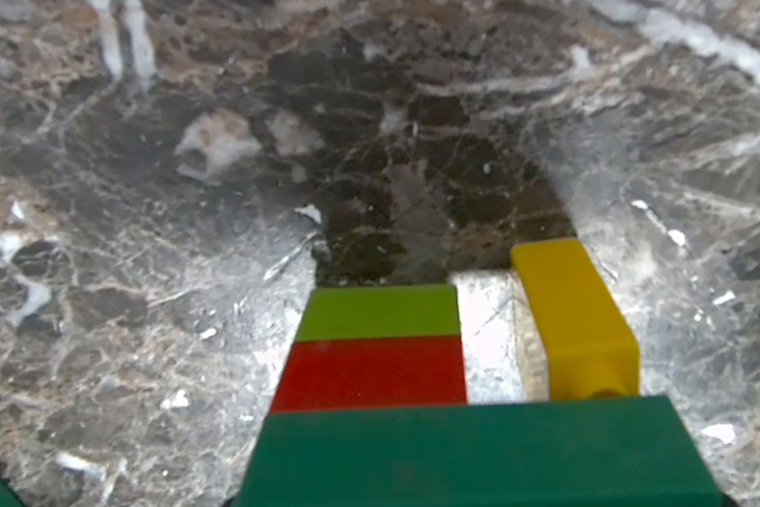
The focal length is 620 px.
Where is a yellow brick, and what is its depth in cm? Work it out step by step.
Location: (585, 334)
Opposite edges: (538, 331), (617, 309)
Size in pixels = √((617 − 538)² + (331 − 309)²) = 82 px
Physical size ≈ 1.5 cm
Depth = focal length × physical size ÷ size in pixels = 620 × 1.5 ÷ 82 = 11.3 cm
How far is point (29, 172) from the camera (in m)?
0.122
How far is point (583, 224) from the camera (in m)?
0.136
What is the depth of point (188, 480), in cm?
14.8
